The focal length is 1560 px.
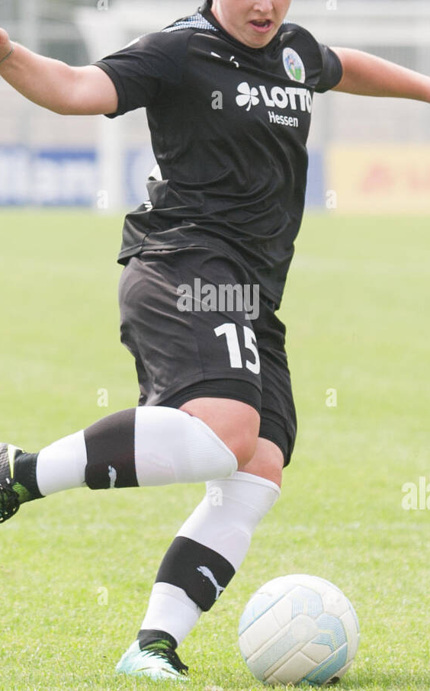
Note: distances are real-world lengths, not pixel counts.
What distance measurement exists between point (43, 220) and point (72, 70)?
986 inches

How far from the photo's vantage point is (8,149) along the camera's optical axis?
33.2 meters

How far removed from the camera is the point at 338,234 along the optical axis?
24750mm

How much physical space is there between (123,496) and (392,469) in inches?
52.7

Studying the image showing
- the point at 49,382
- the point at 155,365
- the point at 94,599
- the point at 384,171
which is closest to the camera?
the point at 155,365

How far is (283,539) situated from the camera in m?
6.07

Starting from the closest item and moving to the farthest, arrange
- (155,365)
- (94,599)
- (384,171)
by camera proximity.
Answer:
(155,365)
(94,599)
(384,171)

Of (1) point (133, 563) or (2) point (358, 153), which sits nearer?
(1) point (133, 563)

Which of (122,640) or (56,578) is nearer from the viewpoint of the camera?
(122,640)

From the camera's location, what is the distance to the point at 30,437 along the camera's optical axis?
809 centimetres

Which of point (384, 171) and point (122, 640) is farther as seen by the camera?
point (384, 171)

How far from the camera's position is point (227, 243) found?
4.18m

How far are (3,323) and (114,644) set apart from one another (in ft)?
30.2

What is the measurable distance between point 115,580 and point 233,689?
1.42 metres

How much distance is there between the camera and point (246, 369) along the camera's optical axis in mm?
4055

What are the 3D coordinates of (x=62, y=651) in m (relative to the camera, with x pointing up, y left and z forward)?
(-0.87, 0.43, 4.43)

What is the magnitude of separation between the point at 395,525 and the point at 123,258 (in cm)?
248

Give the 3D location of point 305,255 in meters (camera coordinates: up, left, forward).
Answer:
(1.19, -1.20, 20.68)

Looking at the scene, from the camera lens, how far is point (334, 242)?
2299 cm

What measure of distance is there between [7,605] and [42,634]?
41cm

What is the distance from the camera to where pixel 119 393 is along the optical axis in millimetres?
9621

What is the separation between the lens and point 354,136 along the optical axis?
36.8 metres

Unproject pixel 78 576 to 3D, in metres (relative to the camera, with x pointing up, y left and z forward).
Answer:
(-0.80, 0.48, 5.43)
